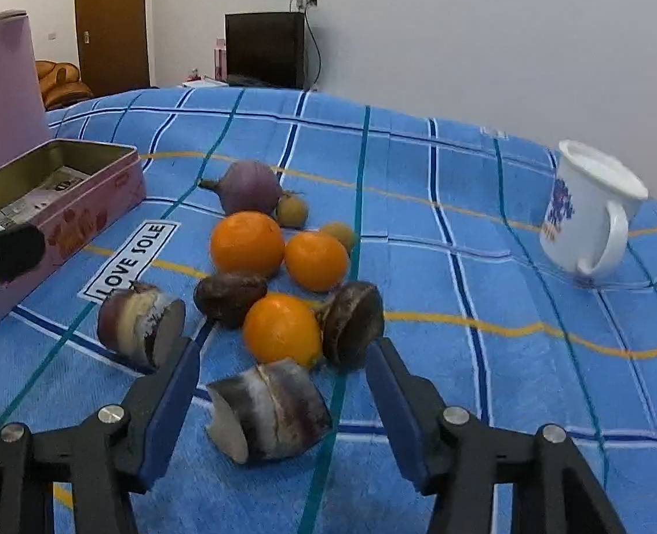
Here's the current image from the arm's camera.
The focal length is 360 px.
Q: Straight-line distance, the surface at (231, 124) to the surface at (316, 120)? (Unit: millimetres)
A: Going straight from the surface at (231, 124) to the surface at (316, 120) covers 96 millimetres.
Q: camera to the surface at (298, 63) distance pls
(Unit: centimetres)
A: The surface at (298, 63) has a depth from the camera of 157.5 centimetres.
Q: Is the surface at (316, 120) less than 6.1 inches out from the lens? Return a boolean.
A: False
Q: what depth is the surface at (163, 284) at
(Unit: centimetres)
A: From where the picture was taken, the surface at (163, 284) is about 20.8 centimetres away.
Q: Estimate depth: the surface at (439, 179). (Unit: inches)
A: Seen from the camera, the surface at (439, 179) lies at a depth of 13.6 inches.
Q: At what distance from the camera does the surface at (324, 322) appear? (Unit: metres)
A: The surface at (324, 322) appears at a camera distance of 0.166 metres.
